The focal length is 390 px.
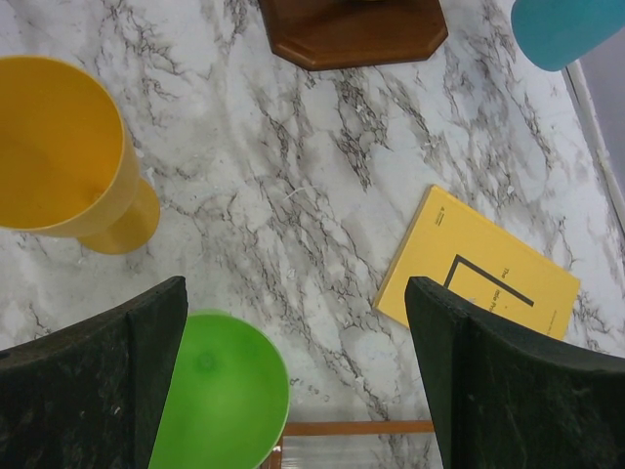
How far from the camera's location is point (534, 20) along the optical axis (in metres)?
0.341

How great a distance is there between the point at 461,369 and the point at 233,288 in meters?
0.279

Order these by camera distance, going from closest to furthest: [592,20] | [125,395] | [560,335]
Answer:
[125,395] → [592,20] → [560,335]

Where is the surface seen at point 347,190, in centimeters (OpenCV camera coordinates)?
(3.4, -4.7, 39.6)

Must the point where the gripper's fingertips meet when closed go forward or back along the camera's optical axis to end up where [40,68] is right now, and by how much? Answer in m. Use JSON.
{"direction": "forward", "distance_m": 0.037}

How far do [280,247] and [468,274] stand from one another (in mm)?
199

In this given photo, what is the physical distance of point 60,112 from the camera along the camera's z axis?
0.703ft

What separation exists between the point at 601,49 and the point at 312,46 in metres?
0.391

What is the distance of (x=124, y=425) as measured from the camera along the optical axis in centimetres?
9.7

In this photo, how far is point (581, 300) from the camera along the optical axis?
457 millimetres

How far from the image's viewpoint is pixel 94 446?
0.275ft

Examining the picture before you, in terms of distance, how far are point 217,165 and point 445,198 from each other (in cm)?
23.8

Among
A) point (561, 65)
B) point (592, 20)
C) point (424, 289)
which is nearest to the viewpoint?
point (424, 289)

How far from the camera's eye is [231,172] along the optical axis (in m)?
0.368

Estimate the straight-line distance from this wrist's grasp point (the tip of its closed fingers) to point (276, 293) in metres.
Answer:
0.218

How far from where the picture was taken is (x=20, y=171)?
22.1 cm

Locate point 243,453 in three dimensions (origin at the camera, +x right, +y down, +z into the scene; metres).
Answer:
(-0.036, 0.111, 0.195)

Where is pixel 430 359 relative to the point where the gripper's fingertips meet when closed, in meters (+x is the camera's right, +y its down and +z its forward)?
(0.044, 0.021, -0.027)

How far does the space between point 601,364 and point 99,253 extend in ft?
1.152

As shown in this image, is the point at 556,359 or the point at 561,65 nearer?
the point at 556,359

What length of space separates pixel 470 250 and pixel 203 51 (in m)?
0.340

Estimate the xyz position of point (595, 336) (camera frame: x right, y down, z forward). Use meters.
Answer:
(0.336, 0.120, 0.454)

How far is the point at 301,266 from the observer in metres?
0.372

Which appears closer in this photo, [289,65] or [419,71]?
[289,65]

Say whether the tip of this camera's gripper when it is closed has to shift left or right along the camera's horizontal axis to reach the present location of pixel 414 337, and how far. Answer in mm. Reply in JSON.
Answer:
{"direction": "right", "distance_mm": 43}

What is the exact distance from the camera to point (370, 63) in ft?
1.379

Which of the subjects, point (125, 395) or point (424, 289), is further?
point (424, 289)
